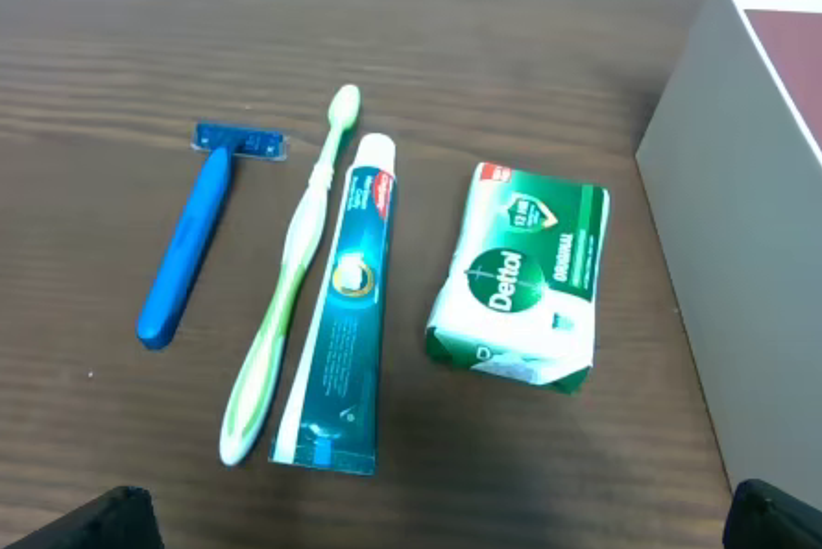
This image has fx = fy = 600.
The arm's lateral step to align the jaws with the teal toothpaste tube at <326, 439> is 33mm left.
Along the gripper's pointing direction, the soap at <510, 322> lies ahead of the fingertips by 109mm.
In the comparison of the blue razor at <228, 141> and the green toothbrush at <252, 392>, the gripper's nearest is the green toothbrush.
